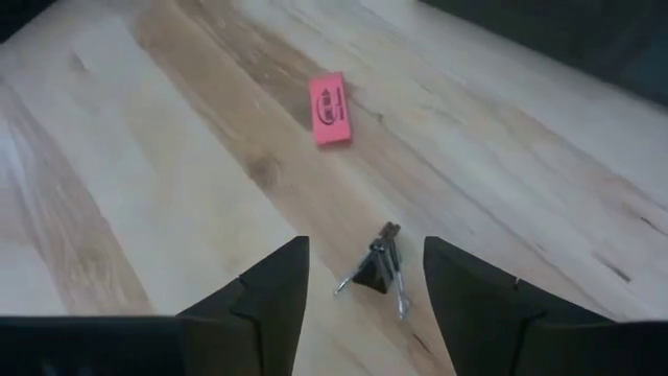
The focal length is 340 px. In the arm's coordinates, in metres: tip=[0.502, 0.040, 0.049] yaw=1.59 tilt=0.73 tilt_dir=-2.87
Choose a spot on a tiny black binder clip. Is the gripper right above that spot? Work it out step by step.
Tiny black binder clip: at (378, 267)
Going straight down, the gripper lands at: (379, 261)
Error right in the image ≈ 0.000 m
Error up in the image ≈ -0.003 m
Image right, in the arm's axes = (cos(yaw), sin(yaw)) = (cos(1.59), sin(1.59)) = (-0.019, 1.000)
Image up, in the arm's axes = (-sin(yaw), cos(yaw)) = (-1.000, -0.019)
Move = error right × image right + error up × image up = 0.000 × (-0.019, 1.000) + (-0.003) × (-1.000, -0.019) = (0.003, 0.000) m
Target = tip + move = (0.502, 0.040) + (0.003, 0.000) = (0.505, 0.040) m
Distance to move = √(0.003² + 0.000²) = 0.003 m
Lined up (within 0.02 m)? 0.003 < 0.02, so yes
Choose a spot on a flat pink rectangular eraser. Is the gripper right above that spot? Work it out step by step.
Flat pink rectangular eraser: at (331, 108)
Going straight down, the gripper lands at: (379, 261)
Error right in the image ≈ -0.026 m
Error up in the image ≈ 0.092 m
Image right, in the arm's axes = (cos(yaw), sin(yaw)) = (cos(1.59), sin(1.59)) = (-0.019, 1.000)
Image up, in the arm's axes = (-sin(yaw), cos(yaw)) = (-1.000, -0.019)
Move = error right × image right + error up × image up = -0.026 × (-0.019, 1.000) + 0.092 × (-1.000, -0.019) = (-0.092, -0.028) m
Target = tip + move = (0.502, 0.040) + (-0.092, -0.028) = (0.410, 0.012) m
Distance to move = √((-0.092)² + (-0.028)²) = 0.096 m
Lined up (within 0.02 m)? 0.096 ≥ 0.02, so no
